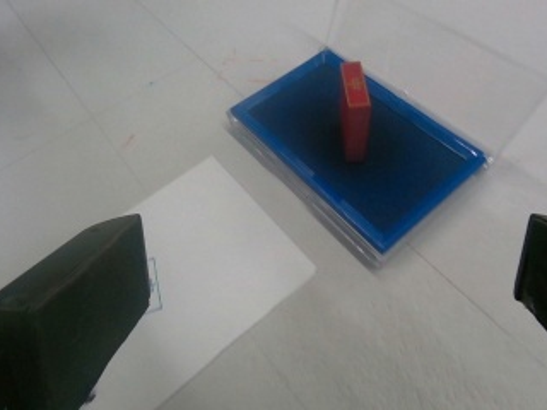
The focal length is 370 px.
**How far back from the lens is the red stamp at (356, 99) in inches? Reply in plain English.**
The camera sees the red stamp at (356, 99) at a depth of 6.9 in.

**Please report the distance between the lens and pixel (534, 335). Measure in inches. Reply in plain English.**
The camera sees pixel (534, 335) at a depth of 6.4 in.

**Okay, pixel (291, 380) versus pixel (147, 226): which one's closer to the camera? Reply in plain English.**
When pixel (291, 380) and pixel (147, 226) are compared by distance to the camera, the closer is pixel (291, 380).

**Is pixel (176, 219) set back farther from the camera than pixel (19, 86)? Yes or no?**
No

